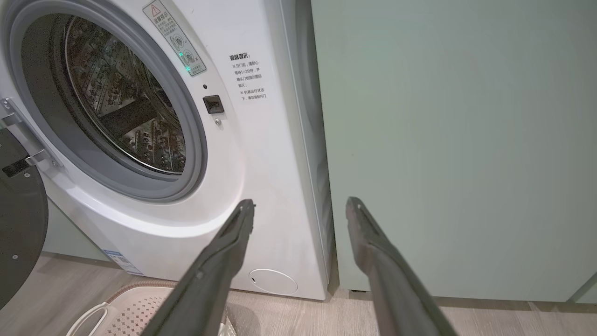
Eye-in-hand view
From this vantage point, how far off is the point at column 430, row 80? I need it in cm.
21.6 centimeters
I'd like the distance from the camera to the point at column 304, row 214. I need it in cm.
35.2 centimeters
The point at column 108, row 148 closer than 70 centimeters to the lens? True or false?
true
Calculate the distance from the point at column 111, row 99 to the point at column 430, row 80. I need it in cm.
70.9 centimeters
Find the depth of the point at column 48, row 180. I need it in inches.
17.7 inches
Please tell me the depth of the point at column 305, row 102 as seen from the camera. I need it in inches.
10.4 inches
